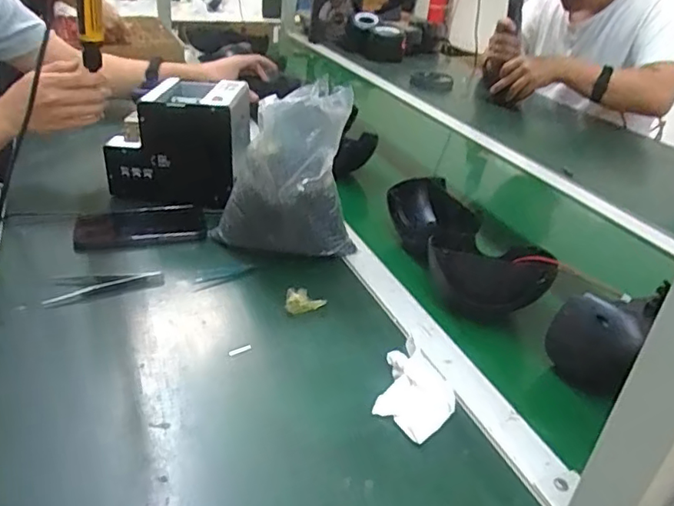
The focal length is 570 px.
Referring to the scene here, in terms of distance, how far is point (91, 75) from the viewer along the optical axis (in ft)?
2.567

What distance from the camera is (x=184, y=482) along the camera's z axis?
0.408 meters

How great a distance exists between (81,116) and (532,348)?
67.4cm

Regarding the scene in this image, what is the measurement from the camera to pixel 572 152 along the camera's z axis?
1403mm

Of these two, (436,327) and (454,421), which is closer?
(454,421)

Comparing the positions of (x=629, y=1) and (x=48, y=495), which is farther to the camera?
(x=629, y=1)

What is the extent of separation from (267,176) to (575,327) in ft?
1.145

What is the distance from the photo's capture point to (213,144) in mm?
752

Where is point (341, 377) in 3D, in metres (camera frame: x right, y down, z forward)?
(0.004, 0.113, 0.521)

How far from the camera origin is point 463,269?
65.2cm

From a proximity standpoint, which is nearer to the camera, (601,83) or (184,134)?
(184,134)

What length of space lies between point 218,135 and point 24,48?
545 millimetres

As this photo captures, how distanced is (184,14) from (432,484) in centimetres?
200.2

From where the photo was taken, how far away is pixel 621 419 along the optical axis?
1.195 feet

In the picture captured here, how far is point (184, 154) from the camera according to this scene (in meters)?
0.760

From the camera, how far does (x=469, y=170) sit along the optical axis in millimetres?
1552

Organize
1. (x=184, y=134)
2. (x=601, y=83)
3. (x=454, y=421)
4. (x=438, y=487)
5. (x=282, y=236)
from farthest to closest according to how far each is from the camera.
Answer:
(x=601, y=83), (x=184, y=134), (x=282, y=236), (x=454, y=421), (x=438, y=487)

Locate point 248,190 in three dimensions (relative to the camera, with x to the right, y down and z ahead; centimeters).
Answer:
(-9.9, -7.0, 63.6)

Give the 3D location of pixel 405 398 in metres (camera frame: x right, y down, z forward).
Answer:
(0.058, 0.124, 0.495)

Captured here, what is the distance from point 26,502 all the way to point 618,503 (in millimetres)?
393

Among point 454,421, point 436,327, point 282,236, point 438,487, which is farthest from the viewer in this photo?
point 282,236

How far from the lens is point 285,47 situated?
2003 mm

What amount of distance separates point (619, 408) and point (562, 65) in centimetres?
116.7
